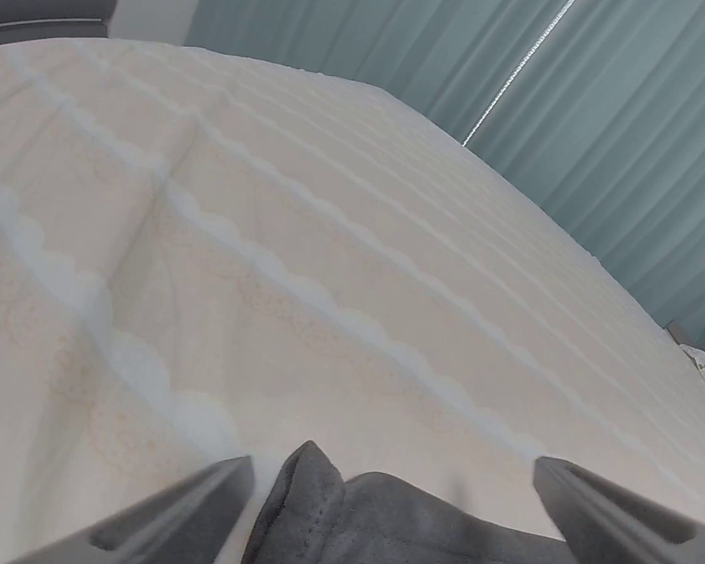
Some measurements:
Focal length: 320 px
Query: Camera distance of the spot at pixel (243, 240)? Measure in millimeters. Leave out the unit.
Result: 161
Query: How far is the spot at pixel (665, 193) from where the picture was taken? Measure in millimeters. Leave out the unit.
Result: 941
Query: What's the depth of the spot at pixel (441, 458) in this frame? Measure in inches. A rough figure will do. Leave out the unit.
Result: 5
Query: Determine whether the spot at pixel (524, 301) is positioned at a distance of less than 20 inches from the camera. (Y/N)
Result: Y
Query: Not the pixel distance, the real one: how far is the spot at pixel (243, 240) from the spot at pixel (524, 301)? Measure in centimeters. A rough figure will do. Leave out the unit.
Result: 26
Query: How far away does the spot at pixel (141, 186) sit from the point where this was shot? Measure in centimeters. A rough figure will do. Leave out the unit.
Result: 15
